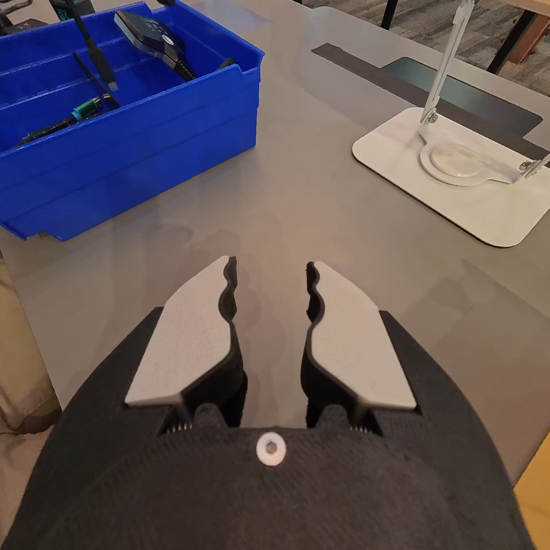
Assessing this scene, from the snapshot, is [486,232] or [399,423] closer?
[399,423]

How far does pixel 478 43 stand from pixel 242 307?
305.0cm

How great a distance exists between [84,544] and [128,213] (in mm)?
311

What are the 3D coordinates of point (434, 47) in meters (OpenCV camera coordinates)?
(1.241, -1.766, 1.976)

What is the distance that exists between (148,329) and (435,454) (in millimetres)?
84

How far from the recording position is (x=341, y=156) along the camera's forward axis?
33.9 centimetres

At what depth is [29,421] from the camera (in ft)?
0.837

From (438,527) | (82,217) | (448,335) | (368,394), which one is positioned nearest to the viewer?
(438,527)

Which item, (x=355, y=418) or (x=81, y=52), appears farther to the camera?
(x=81, y=52)

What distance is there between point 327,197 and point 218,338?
26.6cm

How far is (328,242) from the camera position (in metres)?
0.271

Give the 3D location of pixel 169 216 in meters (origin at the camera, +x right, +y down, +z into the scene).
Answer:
(-0.123, -0.068, 0.286)

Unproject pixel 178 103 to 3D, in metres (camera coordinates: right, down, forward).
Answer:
(-0.091, -0.162, 0.234)

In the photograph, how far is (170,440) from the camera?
4.9 centimetres

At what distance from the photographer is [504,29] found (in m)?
2.140

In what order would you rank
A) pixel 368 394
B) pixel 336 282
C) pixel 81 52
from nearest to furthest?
1. pixel 368 394
2. pixel 336 282
3. pixel 81 52

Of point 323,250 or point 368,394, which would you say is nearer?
point 368,394

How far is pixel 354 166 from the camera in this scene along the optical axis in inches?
12.98

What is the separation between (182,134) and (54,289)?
205 mm

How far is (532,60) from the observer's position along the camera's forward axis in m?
1.892

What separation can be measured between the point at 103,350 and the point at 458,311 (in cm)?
32.8

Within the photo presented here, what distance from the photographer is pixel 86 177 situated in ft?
0.756

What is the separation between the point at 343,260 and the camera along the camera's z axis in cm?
26.0
